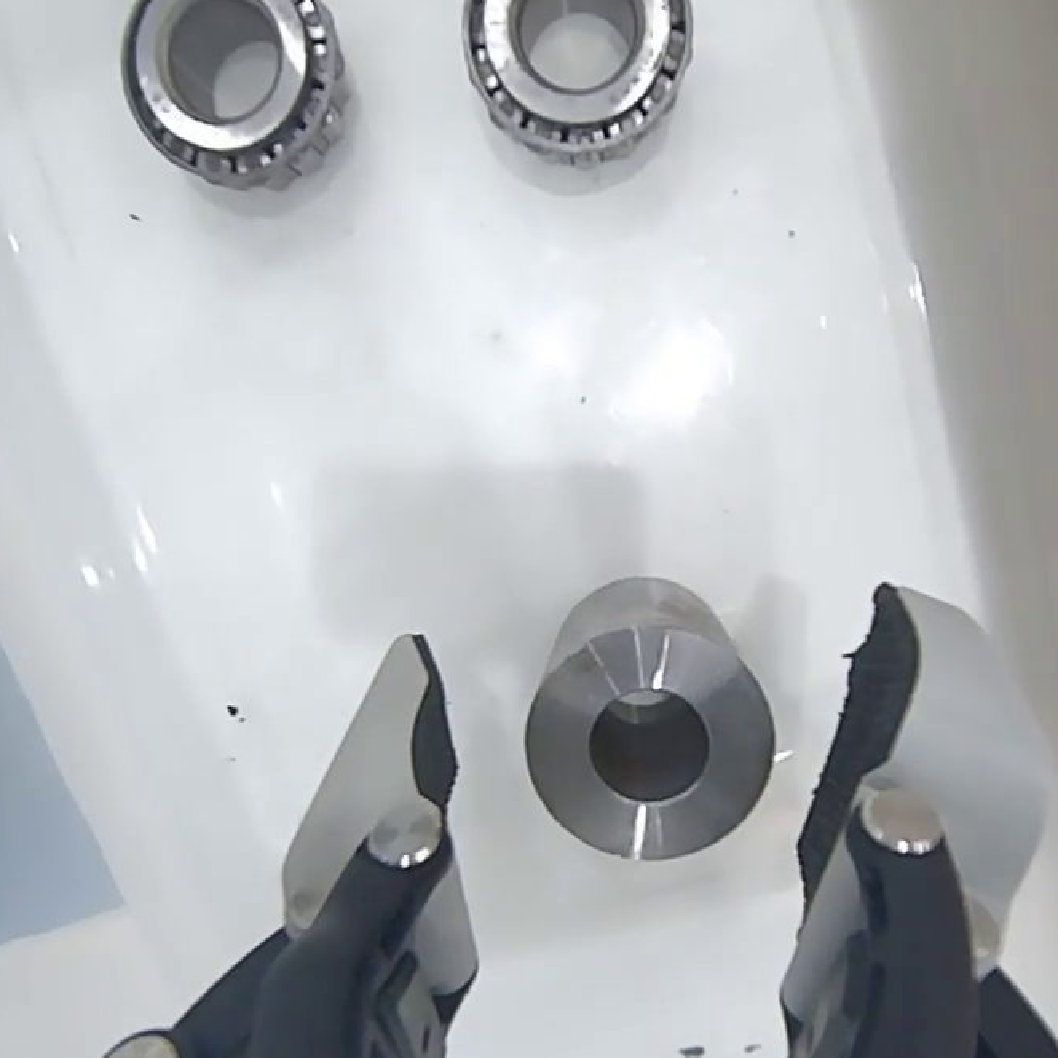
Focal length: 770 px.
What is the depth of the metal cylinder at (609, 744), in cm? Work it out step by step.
Real size: about 3.5 cm
Endpoints: (536, 790), (742, 662)
Size in the image = sqrt((742 - 536)^2 + (790 - 662)^2) = 243 px
Distance from the camera = focal length * real size / size in the image = 770 * 3.5 / 243 = 11.1 cm
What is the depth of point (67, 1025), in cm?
18.6
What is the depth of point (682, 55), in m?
0.12
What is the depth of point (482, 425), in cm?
15.3
